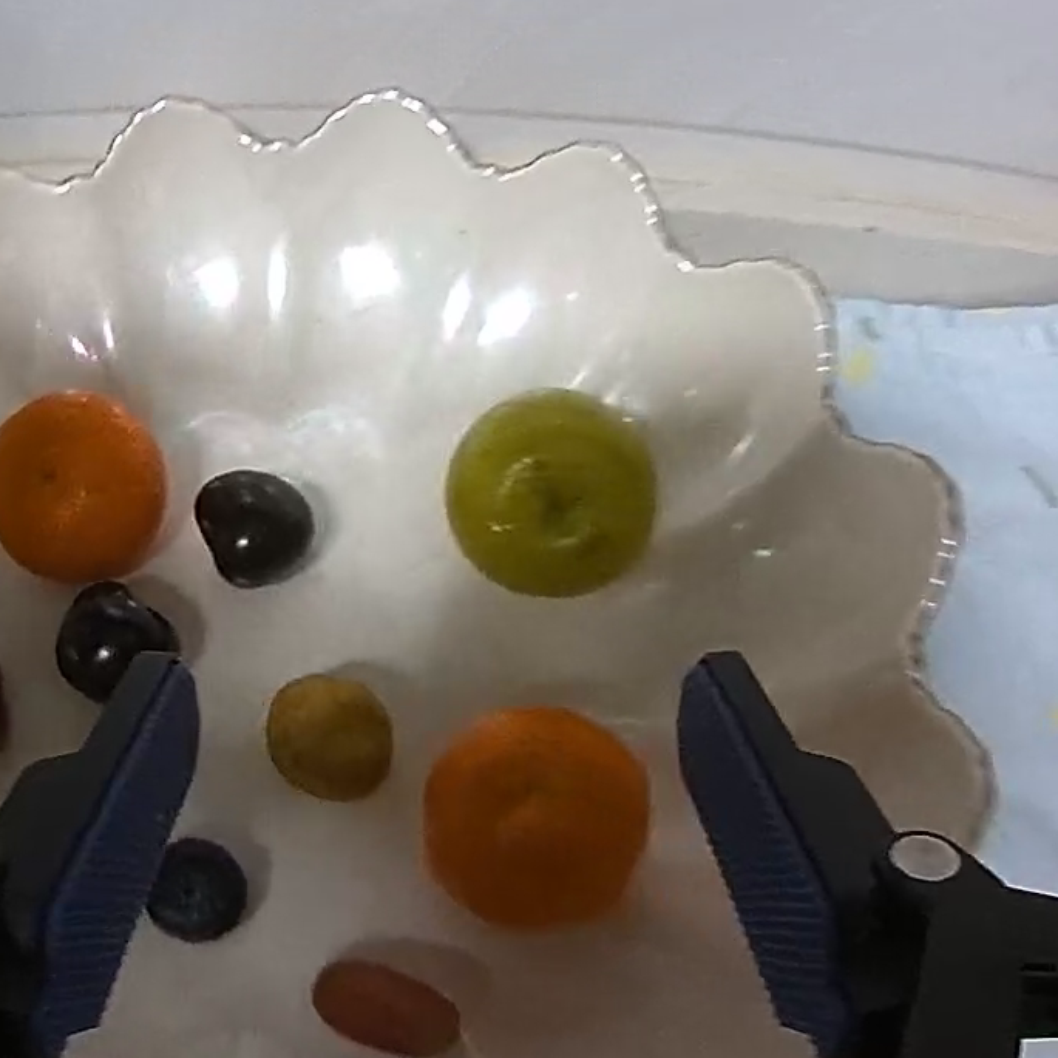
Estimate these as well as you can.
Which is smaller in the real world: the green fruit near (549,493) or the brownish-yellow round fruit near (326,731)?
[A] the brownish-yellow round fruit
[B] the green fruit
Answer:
A
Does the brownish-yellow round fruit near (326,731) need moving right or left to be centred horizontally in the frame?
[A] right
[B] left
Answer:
A
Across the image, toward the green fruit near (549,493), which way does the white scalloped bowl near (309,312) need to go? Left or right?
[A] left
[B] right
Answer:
B
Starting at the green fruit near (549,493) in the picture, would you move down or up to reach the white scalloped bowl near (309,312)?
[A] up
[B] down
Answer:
A
